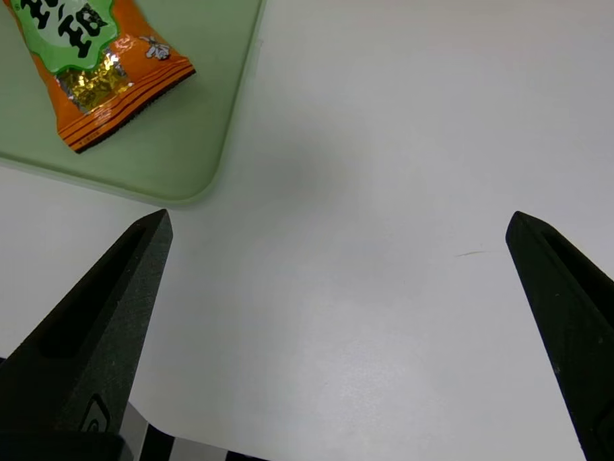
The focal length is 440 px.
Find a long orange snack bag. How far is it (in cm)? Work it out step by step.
Position in the image: (106, 63)
Edges: (40, 76), (152, 30)
Apparent size = sqrt((152 - 40)**2 + (76 - 30)**2) = 121 px
True size ~ 8.4 cm
Depth = focal length * true size / apparent size = 440 * 8.4 / 121 = 30.5 cm
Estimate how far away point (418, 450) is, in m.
0.328
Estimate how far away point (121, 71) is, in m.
0.302
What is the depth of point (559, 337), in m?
0.092
